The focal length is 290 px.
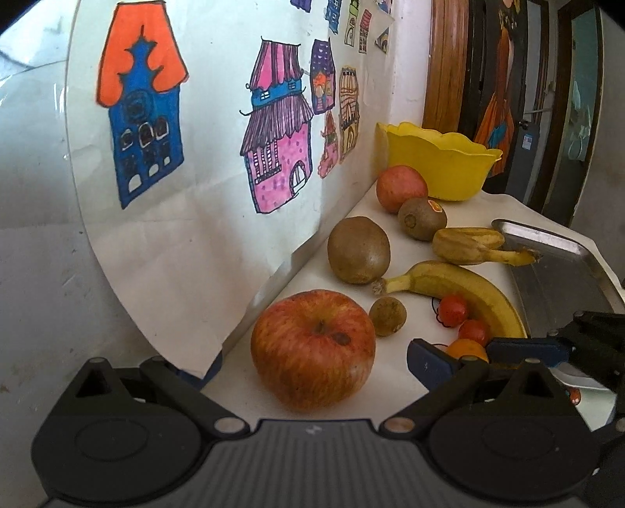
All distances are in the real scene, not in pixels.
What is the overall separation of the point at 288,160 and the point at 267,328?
0.376 ft

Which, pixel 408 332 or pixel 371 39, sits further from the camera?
pixel 371 39

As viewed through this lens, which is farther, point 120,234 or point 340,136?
point 340,136

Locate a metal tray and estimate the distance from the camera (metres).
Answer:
(554,265), 0.300 metres

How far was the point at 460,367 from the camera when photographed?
0.294 feet

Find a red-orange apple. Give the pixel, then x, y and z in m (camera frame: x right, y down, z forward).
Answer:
[312, 347], at (-0.001, 0.036, 0.132)

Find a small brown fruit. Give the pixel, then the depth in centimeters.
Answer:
[387, 316], 19.6 centimeters

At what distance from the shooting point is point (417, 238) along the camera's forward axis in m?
0.319

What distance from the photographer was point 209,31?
90mm

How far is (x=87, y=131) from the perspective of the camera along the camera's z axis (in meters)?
0.065

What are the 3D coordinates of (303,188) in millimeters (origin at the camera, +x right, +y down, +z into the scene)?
(-8, -62, 214)

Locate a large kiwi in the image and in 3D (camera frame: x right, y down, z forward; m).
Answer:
(359,250), at (0.036, -0.017, 0.234)

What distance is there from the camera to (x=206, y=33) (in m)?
0.089

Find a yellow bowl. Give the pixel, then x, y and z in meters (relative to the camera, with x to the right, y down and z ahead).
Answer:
[441,164], at (0.184, -0.154, 0.372)

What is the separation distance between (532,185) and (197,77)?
2.647 meters

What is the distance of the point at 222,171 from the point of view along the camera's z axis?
13.6 cm

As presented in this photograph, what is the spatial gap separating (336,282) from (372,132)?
28.6 centimetres

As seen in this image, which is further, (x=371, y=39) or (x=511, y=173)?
(x=511, y=173)

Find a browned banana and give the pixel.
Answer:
[472,244]

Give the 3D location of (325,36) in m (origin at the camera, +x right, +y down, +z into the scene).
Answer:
(0.008, -0.182, 0.171)

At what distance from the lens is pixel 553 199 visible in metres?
1.712

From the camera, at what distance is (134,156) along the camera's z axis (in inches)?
3.45

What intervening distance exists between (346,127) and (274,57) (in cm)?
14.6
